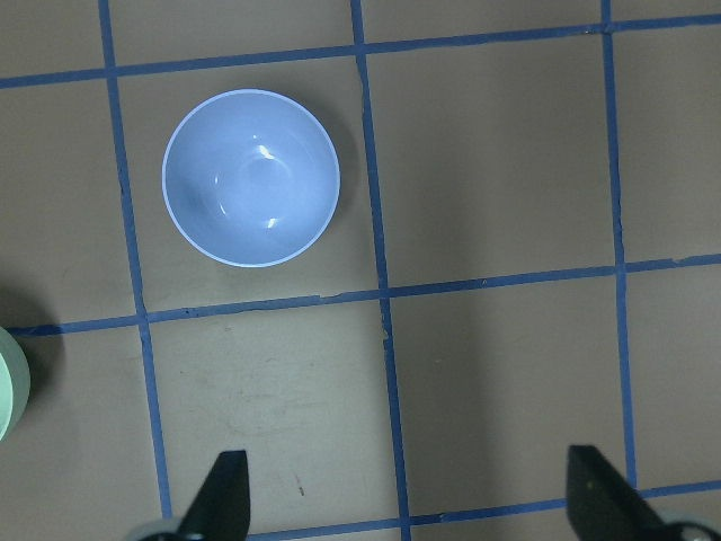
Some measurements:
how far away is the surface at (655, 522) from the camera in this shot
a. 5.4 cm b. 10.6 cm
b
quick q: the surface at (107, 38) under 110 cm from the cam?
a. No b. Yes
b
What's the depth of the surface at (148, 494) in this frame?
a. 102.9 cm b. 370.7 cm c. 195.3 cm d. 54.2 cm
d
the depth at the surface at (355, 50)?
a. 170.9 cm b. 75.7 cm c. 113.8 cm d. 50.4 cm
d
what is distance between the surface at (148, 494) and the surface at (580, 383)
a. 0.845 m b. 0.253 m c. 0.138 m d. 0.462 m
d
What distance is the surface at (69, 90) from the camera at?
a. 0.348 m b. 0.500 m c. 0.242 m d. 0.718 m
b
